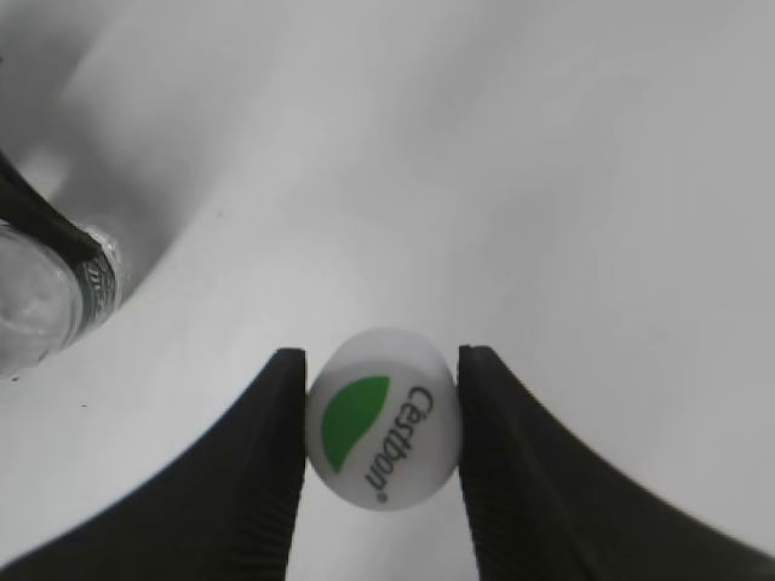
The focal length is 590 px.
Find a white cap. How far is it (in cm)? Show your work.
Pixel: (382, 435)
Edges: (306, 420), (460, 420)
Size in pixels = 460 - 306 = 154 px
True size: about 2.8 cm
Distance = focal length * true size / size in pixels = 590 * 2.8 / 154 = 10.7 cm
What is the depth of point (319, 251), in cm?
32.0
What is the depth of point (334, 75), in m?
0.311
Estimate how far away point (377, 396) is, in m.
0.107
